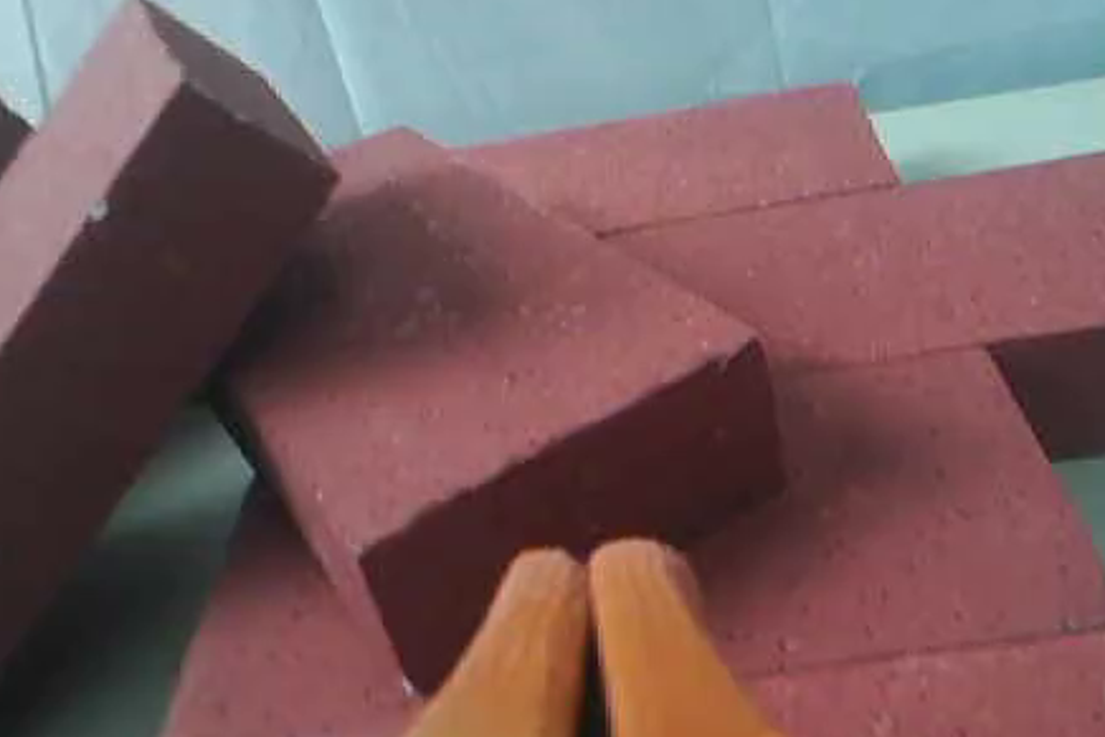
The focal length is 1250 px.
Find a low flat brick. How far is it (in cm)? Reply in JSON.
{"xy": [911, 490], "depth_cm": 33.5}
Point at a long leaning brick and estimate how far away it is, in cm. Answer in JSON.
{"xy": [49, 391], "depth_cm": 33.1}
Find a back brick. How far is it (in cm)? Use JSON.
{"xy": [685, 160], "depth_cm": 54.2}
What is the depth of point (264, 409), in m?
0.341
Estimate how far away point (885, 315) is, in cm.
41.1
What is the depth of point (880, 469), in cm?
34.5
